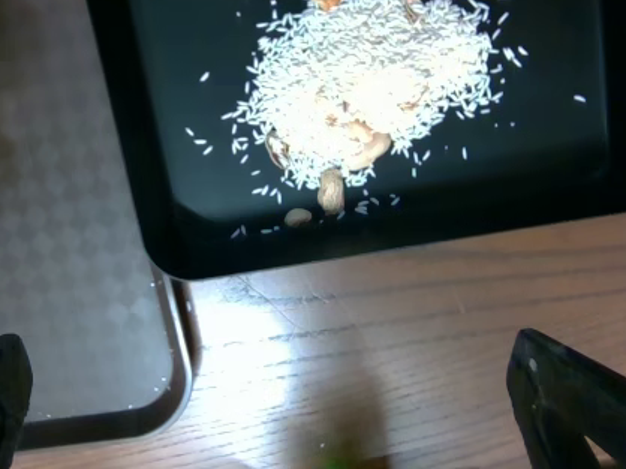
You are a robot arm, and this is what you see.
- tool tip to the black tray at pixel 571,161 along axis: 7.3 inches
